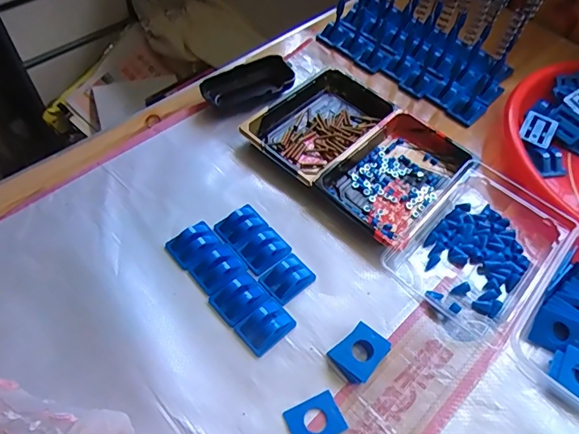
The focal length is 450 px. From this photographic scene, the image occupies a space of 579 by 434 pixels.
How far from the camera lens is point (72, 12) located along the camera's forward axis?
111.1 cm

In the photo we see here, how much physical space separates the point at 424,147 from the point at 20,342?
44.7 centimetres

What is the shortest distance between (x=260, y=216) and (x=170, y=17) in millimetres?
940

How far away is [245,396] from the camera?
354 millimetres

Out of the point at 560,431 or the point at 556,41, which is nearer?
the point at 560,431

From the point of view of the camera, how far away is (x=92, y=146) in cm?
48.9

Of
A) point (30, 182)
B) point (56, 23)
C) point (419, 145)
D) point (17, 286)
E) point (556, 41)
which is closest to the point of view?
point (17, 286)

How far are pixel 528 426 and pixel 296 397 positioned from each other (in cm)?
18.2

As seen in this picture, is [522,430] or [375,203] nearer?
[522,430]

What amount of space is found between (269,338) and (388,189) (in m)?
0.209

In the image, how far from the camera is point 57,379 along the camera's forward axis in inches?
14.04

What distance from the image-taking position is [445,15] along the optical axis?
0.581 meters

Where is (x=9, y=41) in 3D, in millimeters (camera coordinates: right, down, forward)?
(-700, -440, 1121)

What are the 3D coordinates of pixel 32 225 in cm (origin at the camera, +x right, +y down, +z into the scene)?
(-24.5, 0.8, 42.6)

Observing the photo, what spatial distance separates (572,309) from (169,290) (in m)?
0.355

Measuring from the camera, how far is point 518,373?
37.6 centimetres

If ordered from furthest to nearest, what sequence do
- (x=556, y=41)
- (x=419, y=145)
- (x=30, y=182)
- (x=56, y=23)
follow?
(x=56, y=23) > (x=556, y=41) > (x=419, y=145) > (x=30, y=182)

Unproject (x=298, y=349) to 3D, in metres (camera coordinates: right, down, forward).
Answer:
(0.007, 0.112, 0.378)

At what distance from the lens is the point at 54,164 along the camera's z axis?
471mm

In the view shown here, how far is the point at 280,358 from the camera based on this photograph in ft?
1.225

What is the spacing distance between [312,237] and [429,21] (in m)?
0.349

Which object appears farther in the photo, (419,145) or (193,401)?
(419,145)

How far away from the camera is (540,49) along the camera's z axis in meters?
0.657
